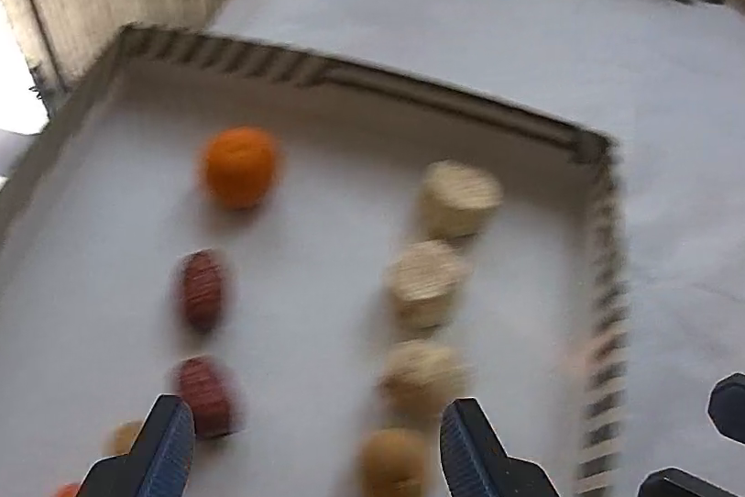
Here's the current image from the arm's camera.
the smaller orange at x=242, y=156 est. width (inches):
1.1
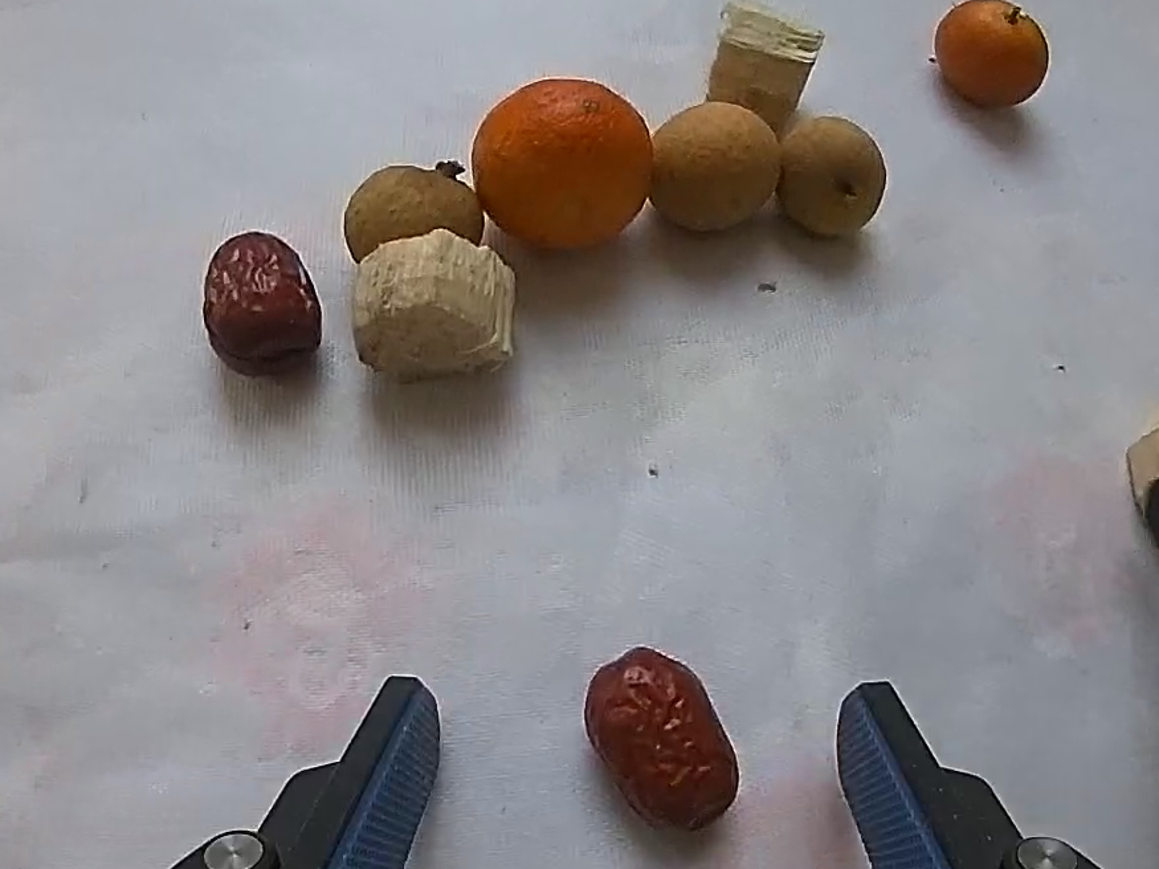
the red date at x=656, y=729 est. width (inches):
0.7
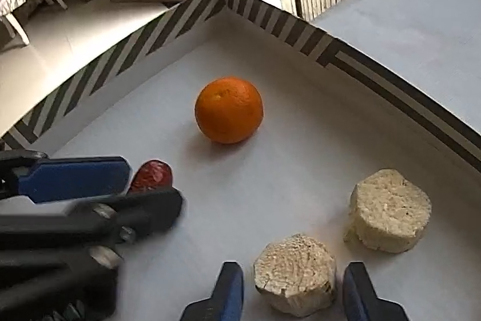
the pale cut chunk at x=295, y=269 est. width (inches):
1.1
